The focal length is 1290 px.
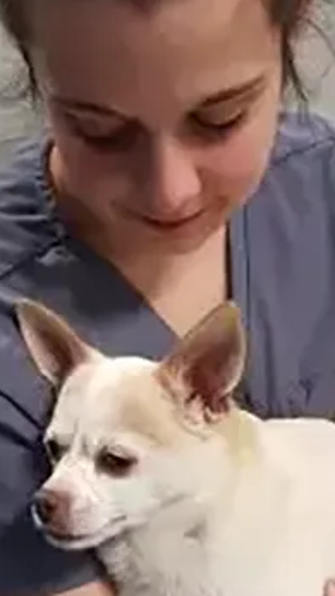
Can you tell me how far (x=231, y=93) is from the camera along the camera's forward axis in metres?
0.66

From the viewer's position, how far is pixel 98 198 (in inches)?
27.9

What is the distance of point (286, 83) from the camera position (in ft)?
2.46

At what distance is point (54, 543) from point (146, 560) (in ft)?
0.19

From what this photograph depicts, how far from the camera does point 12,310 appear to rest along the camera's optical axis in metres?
0.70

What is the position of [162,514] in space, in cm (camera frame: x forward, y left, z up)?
(67, 0, -11)

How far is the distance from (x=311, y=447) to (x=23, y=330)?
0.18 metres

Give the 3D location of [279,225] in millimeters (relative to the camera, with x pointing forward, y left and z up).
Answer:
(825, -71, 45)

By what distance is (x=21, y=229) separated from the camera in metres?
0.74

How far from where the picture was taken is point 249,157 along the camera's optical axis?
70 cm

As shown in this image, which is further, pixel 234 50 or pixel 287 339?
pixel 287 339

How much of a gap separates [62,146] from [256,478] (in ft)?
0.68

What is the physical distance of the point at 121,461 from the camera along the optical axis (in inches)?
25.4

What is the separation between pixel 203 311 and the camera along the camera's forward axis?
784mm

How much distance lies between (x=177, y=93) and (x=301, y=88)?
0.60 feet

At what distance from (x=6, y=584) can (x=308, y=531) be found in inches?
6.6

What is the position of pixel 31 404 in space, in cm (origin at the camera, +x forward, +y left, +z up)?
(69, 7, -6)

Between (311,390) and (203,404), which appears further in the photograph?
(311,390)

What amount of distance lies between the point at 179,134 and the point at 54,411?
0.16 meters

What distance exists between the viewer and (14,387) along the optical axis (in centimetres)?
69

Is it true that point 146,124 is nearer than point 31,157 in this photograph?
Yes
